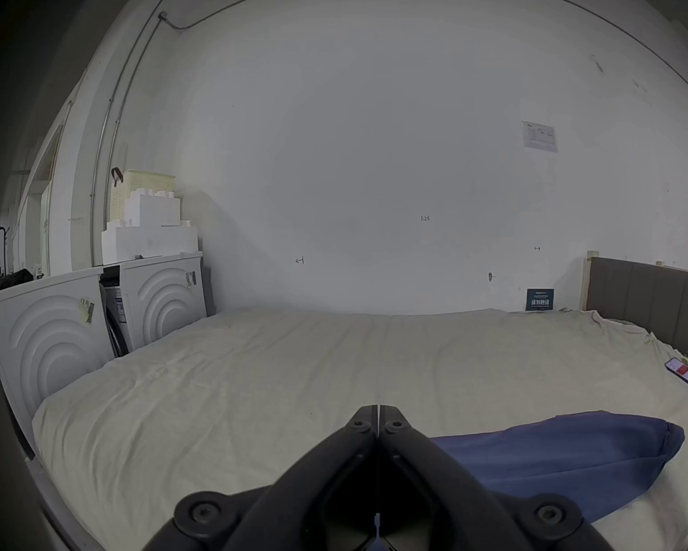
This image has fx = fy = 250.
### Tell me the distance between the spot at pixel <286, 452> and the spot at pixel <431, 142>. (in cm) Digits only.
133.8

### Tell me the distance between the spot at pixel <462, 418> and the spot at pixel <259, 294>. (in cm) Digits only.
125.1

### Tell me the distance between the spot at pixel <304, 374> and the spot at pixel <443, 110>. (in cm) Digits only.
134.4

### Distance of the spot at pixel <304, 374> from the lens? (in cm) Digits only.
61.3

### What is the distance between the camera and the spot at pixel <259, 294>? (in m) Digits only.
1.410

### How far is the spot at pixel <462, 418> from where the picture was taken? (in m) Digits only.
0.390

